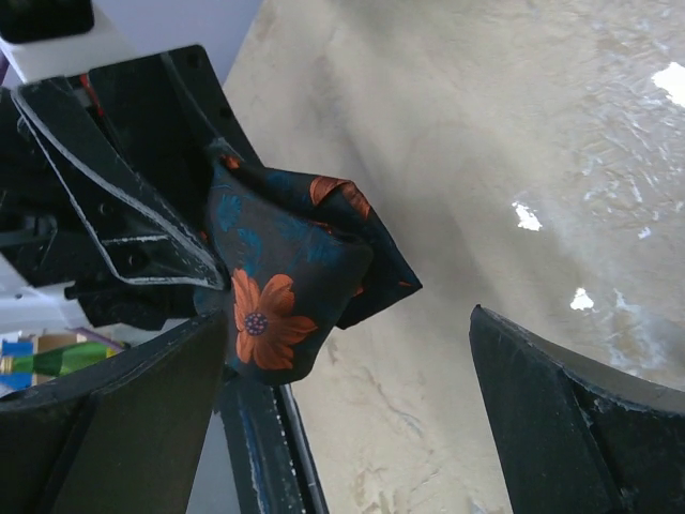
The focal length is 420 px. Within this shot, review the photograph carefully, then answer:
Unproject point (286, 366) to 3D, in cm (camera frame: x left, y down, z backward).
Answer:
(2.7, 4.2, -17.3)

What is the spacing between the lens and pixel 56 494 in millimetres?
66

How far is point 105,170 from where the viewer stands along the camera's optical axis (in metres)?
0.186

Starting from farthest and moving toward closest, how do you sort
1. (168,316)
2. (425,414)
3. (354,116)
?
(168,316) > (354,116) > (425,414)

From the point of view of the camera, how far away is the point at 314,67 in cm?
39.2

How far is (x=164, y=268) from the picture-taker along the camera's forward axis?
8.30 inches

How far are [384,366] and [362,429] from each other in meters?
0.054

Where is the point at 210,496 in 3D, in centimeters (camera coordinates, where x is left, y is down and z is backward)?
(16.5, 27.3, -48.8)

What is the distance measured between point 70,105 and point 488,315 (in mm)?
199

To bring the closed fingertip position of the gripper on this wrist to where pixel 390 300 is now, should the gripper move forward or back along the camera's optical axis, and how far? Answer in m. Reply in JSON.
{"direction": "forward", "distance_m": 0.042}

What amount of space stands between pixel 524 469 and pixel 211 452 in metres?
0.473

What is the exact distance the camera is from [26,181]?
264 mm

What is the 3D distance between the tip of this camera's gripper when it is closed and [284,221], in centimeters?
4.5

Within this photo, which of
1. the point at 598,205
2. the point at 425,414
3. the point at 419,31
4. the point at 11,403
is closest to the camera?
the point at 11,403

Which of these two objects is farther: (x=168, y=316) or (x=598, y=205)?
(x=168, y=316)

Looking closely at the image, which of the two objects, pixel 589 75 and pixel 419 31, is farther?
pixel 419 31

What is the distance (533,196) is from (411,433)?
0.542 ft

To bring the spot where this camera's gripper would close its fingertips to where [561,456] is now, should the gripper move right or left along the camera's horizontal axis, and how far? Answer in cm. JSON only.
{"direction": "right", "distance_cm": 4.4}

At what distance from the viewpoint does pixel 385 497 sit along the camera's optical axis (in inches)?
11.30

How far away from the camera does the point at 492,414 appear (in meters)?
0.124

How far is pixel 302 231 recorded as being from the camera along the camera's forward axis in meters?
0.163

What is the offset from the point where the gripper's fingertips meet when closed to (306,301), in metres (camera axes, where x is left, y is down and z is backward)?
(0.016, -0.003, -0.015)

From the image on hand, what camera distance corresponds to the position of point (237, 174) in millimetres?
206

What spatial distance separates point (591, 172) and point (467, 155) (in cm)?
7.4

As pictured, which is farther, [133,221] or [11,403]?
[133,221]

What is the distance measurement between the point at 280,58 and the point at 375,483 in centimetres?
40.9

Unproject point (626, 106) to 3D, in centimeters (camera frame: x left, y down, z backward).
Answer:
(-12.6, -7.2, -19.0)
